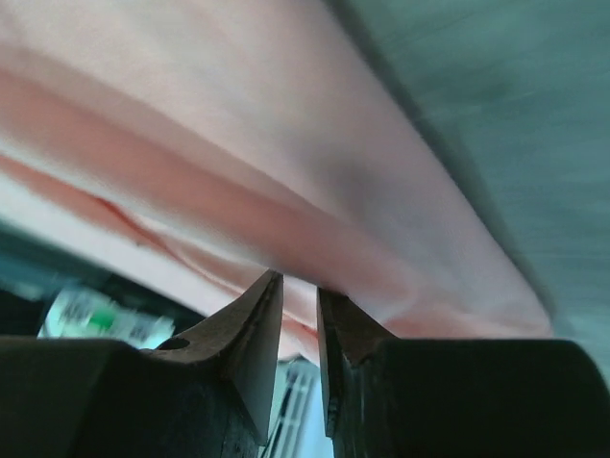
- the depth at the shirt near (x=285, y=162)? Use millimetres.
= 102
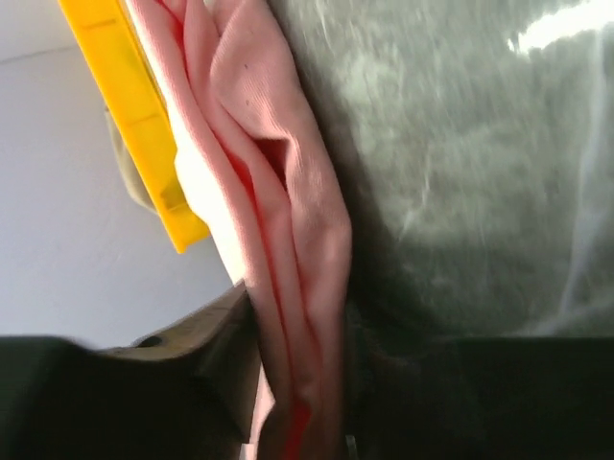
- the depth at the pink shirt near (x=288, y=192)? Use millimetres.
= 113
